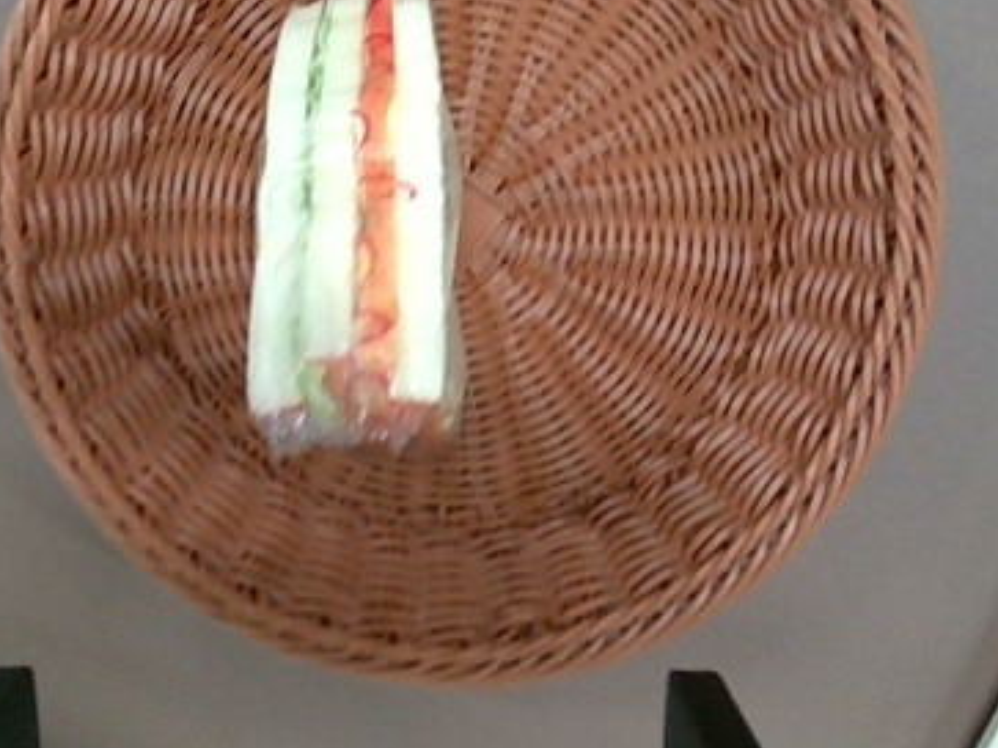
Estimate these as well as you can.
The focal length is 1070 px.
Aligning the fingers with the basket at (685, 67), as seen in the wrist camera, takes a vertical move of eleven centimetres up.
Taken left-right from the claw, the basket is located nine centimetres to the right.
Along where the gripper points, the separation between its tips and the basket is twenty-one centimetres.
